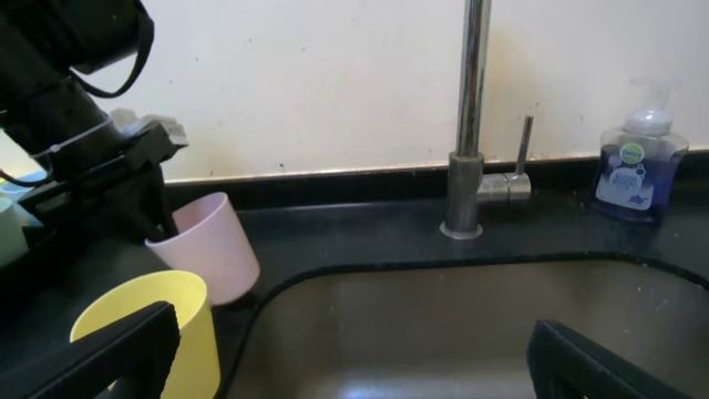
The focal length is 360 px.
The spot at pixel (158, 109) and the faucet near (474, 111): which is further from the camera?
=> the spot at pixel (158, 109)
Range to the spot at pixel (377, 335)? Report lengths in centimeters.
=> 35 cm
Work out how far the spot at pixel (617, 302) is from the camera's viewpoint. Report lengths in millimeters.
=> 351 mm
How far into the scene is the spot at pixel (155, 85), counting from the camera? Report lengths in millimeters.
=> 456 mm
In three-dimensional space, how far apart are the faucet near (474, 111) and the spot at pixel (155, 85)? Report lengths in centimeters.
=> 39 cm
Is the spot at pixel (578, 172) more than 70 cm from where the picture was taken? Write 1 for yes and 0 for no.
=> 0
